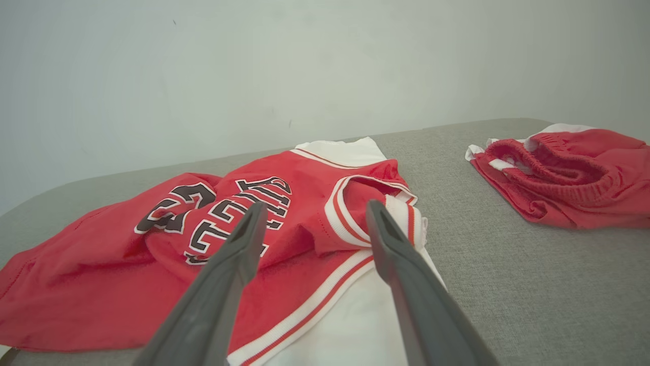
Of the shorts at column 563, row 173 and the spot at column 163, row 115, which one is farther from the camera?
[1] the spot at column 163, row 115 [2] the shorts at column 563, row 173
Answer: [1]
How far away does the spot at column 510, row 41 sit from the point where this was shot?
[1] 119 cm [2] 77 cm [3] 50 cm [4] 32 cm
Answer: [3]
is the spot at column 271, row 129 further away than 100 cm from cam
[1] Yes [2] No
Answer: [2]
